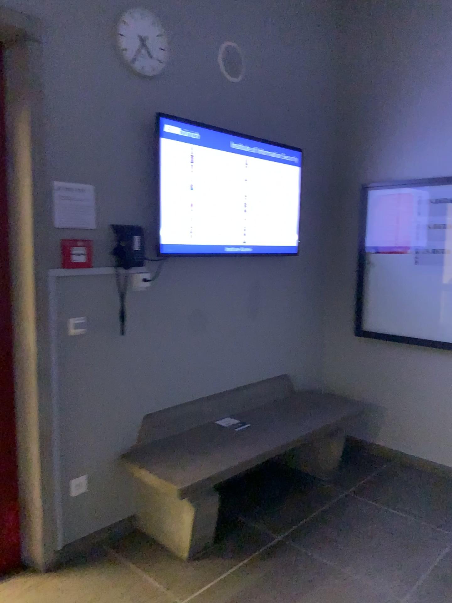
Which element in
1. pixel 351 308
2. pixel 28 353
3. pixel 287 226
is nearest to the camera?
pixel 28 353

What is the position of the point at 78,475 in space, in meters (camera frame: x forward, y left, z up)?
(2.48, 0.73, -0.90)

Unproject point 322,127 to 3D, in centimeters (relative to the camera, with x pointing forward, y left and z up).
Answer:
(375, -73, 126)

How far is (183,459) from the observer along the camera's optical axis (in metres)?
2.49

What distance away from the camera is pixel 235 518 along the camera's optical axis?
2812mm

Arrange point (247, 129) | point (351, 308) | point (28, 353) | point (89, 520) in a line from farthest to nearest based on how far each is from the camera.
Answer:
point (351, 308)
point (247, 129)
point (89, 520)
point (28, 353)

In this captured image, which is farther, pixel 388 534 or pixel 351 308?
pixel 351 308

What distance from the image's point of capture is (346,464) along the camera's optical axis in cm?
352

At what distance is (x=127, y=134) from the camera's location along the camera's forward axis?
252 cm

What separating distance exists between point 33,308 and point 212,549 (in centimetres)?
150

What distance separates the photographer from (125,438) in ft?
8.75

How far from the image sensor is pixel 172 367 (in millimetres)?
2879

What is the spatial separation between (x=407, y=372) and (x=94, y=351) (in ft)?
7.24

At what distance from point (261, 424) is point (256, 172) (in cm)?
157

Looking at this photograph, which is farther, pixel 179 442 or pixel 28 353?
pixel 179 442

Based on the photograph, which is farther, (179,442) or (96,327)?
(179,442)

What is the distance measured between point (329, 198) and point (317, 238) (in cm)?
33

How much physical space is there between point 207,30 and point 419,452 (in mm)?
3051

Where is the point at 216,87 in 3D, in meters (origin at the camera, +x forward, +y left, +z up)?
(2.94, 0.05, 1.22)

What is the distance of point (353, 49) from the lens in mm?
3670

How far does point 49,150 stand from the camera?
2219mm

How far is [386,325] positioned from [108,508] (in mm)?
2235

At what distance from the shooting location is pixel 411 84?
11.1ft
